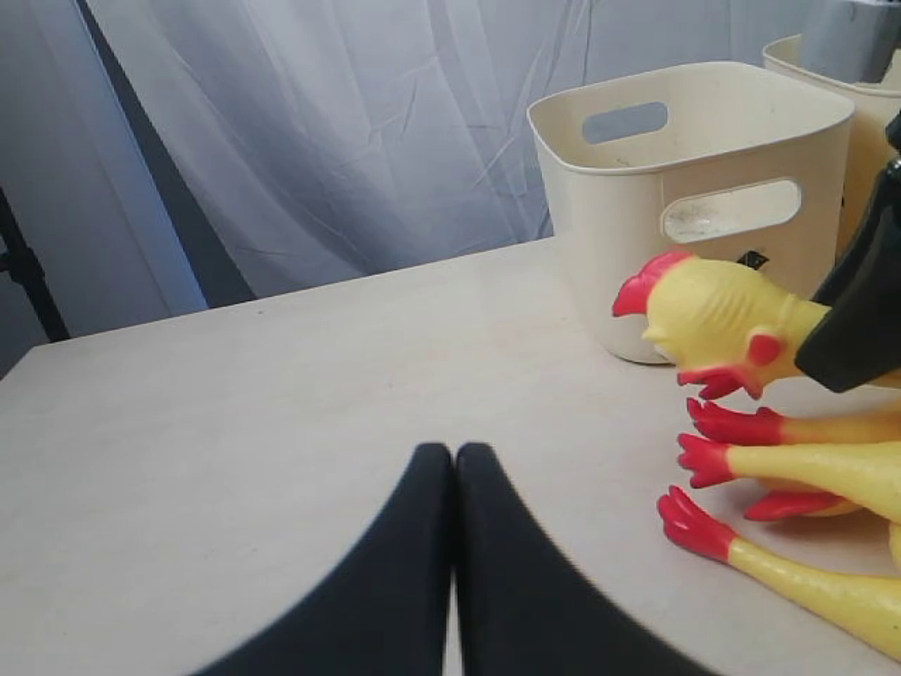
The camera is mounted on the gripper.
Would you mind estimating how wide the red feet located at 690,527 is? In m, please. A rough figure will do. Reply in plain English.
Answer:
The estimated width of the red feet located at 690,527 is 0.02 m.
